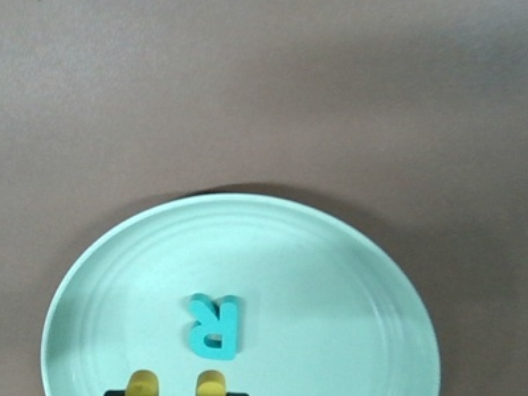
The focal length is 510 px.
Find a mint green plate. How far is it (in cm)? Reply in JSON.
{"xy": [334, 363], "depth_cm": 27.2}
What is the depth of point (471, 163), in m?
0.239
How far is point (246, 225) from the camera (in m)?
0.251
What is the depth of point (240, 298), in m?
0.267
